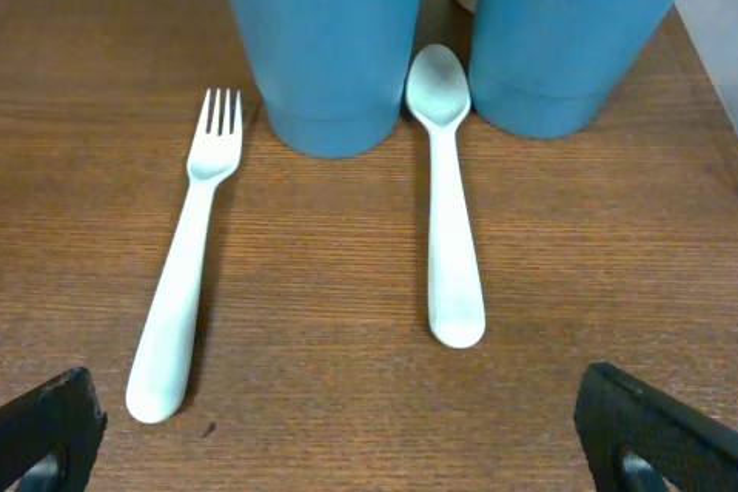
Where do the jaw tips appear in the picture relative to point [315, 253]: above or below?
below
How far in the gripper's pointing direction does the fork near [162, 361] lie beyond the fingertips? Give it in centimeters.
7.5 cm
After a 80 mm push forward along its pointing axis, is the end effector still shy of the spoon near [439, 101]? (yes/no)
yes
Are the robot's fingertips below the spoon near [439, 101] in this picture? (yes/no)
yes
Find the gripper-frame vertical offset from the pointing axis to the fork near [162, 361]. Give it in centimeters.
down: 6.1 cm
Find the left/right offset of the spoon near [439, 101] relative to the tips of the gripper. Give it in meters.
right: 0.050 m
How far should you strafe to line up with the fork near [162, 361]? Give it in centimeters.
left: 6.8 cm
